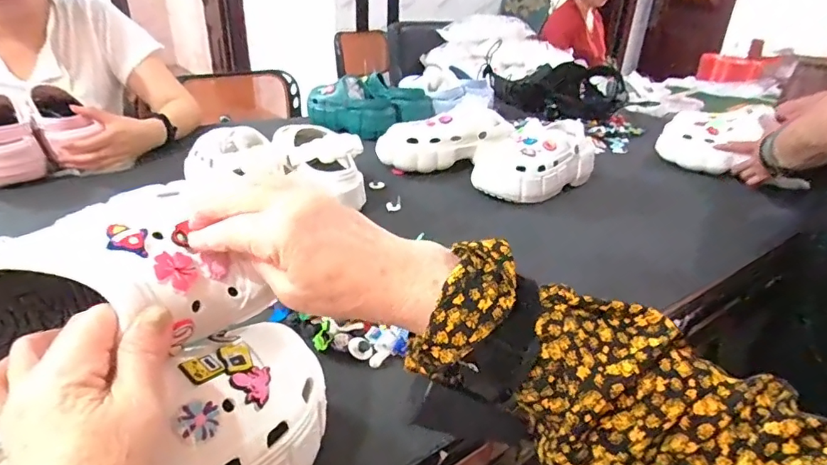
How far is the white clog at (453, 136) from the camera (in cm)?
91.2
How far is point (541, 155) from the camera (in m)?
0.810
